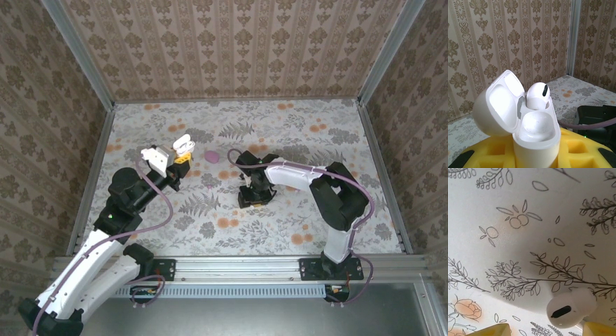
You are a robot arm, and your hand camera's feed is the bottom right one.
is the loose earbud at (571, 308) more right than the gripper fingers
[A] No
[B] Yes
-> B
